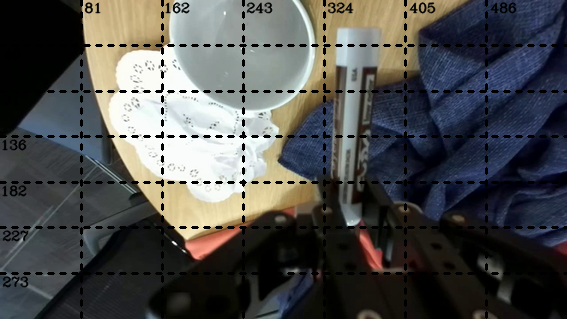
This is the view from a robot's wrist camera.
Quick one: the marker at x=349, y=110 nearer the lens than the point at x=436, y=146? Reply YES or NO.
YES

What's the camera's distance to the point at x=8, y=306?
117.9 inches

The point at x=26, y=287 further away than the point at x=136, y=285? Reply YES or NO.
YES

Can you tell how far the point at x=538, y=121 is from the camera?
11.9 inches

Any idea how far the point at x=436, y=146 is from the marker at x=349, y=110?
11.0 inches

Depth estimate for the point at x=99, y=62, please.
15.5 inches

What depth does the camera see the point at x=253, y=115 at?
15.9 inches

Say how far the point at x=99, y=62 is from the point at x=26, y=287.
131.9 inches

